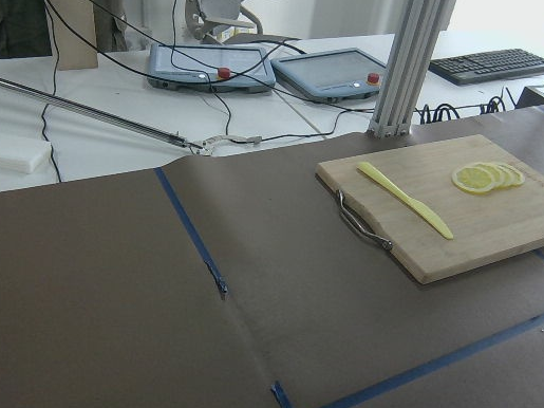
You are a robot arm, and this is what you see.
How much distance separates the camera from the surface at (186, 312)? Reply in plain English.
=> The depth of the surface at (186, 312) is 48.4 centimetres.
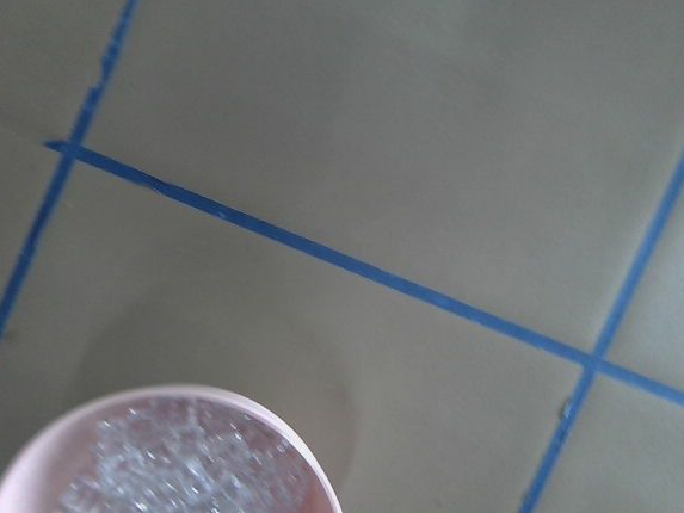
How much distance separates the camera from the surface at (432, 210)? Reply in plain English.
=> The depth of the surface at (432, 210) is 39.5 centimetres.
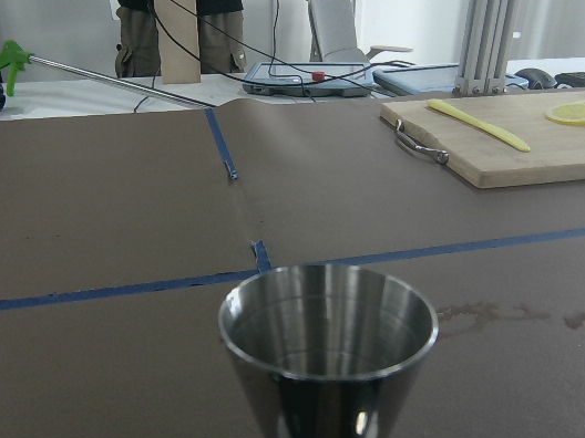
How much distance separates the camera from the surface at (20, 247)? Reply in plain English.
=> The depth of the surface at (20, 247) is 37.3 centimetres.
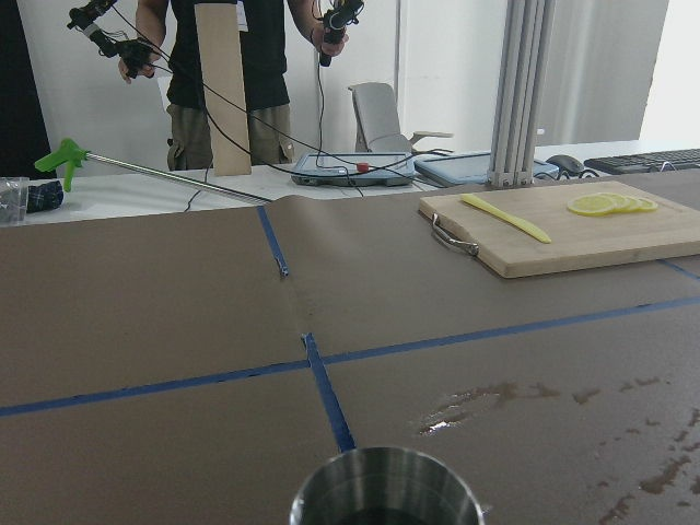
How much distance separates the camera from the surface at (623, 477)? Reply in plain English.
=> The depth of the surface at (623, 477) is 28.5 centimetres.
